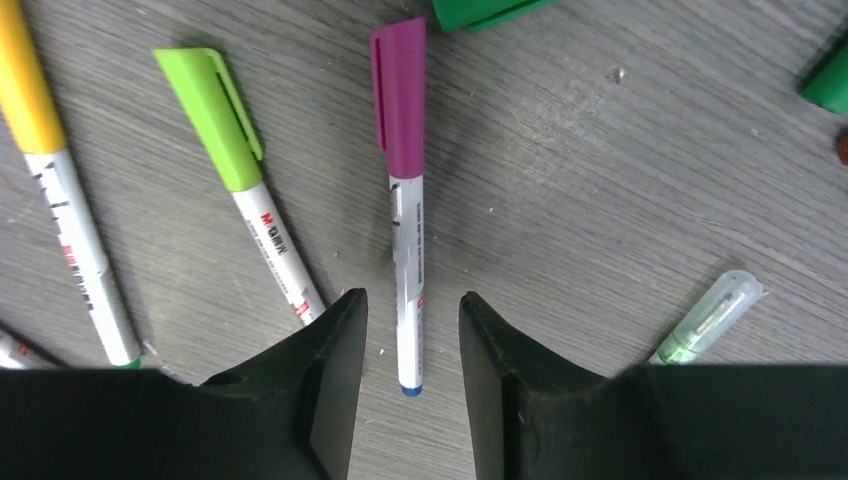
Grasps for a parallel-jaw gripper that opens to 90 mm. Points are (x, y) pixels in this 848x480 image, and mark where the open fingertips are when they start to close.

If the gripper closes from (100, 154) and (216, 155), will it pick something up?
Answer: No

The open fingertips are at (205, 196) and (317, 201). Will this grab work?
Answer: Yes

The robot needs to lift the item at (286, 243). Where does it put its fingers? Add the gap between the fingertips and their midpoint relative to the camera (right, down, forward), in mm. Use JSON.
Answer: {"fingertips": [[215, 205], [307, 183]], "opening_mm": 33, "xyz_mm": [-51, -16, 139]}

